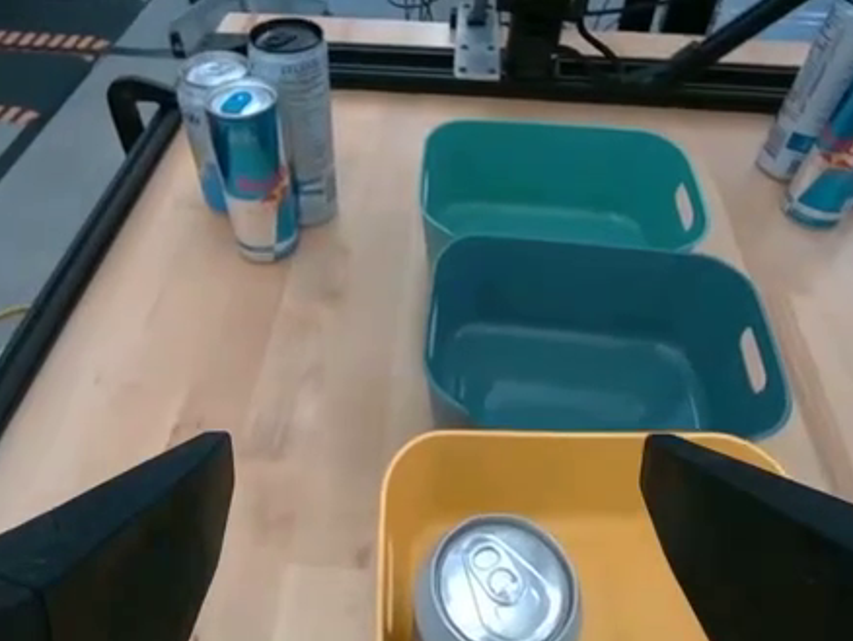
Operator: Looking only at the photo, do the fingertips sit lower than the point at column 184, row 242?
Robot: yes
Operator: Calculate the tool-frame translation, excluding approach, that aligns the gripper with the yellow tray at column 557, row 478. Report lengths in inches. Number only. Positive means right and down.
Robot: 3.2, 5.2
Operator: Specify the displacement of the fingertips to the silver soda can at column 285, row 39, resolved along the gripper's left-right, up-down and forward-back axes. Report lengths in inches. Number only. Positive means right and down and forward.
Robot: -3.5, -4.3, 15.8
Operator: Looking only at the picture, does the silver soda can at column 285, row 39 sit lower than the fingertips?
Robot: no
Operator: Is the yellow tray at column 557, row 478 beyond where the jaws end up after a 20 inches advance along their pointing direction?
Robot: no
